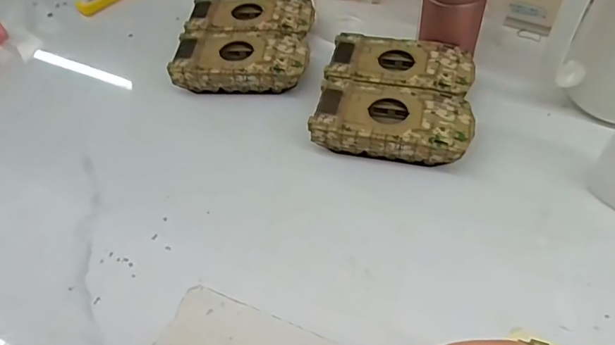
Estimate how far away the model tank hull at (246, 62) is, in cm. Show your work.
Edge pixels: (168, 63), (309, 62)
Real span ≈ 10.4 cm
Span in pixels = √((309 - 168)² + (63 - 62)²) = 141 px
Focal length ≈ 500 px
Depth = focal length · real span / span in pixels = 500 · 10.4 / 141 = 36.9 cm
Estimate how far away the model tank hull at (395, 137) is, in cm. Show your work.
Edge pixels: (310, 116), (472, 139)
Real span ≈ 10.5 cm
Span in pixels = √((472 - 310)² + (139 - 116)²) = 164 px
Depth = focal length · real span / span in pixels = 500 · 10.5 / 164 = 32.0 cm
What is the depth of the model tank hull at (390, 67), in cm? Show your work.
Edge pixels: (332, 54), (475, 72)
Real span ≈ 10.1 cm
Span in pixels = √((475 - 332)² + (72 - 54)²) = 144 px
Depth = focal length · real span / span in pixels = 500 · 10.1 / 144 = 35.1 cm
